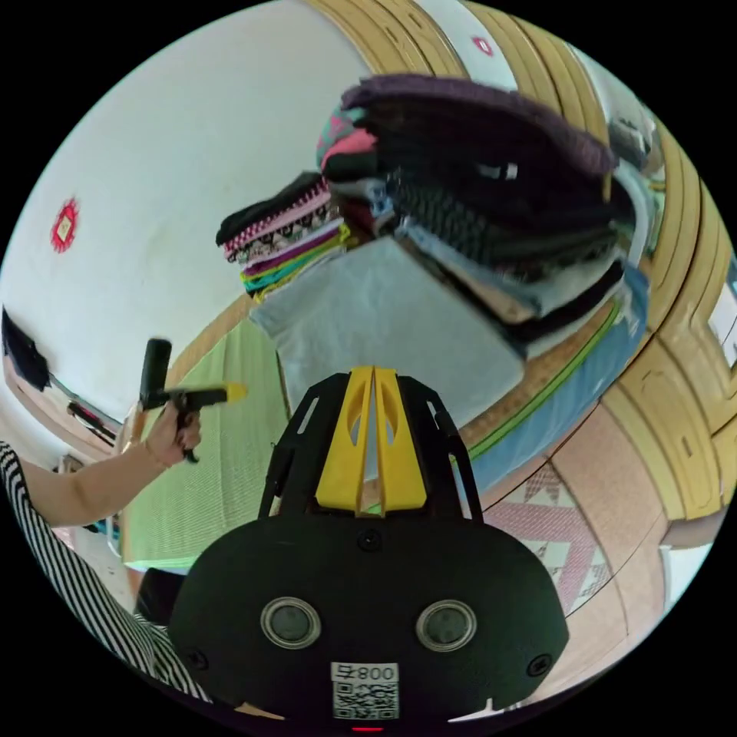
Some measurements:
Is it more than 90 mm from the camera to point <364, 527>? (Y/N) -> N.
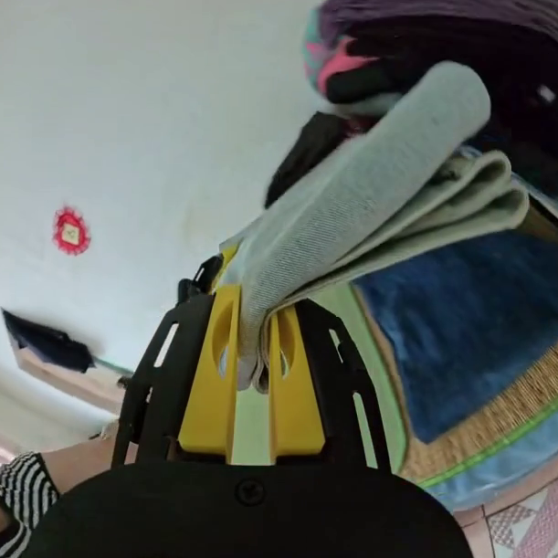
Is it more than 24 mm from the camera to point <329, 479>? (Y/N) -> Y.
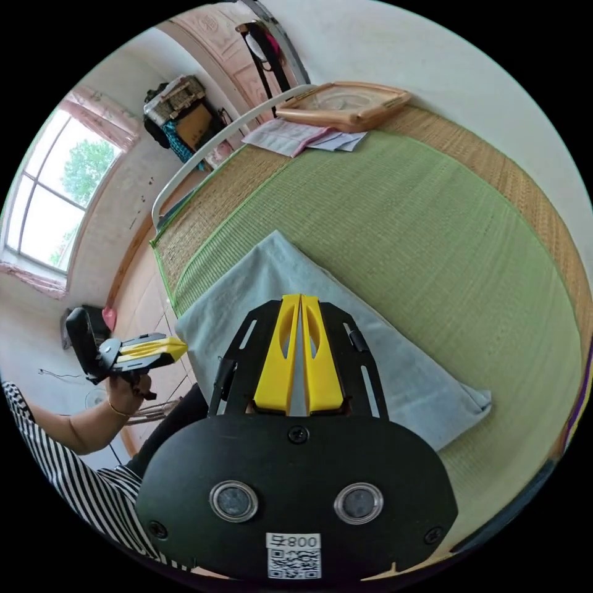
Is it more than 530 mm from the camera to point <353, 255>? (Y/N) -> N.
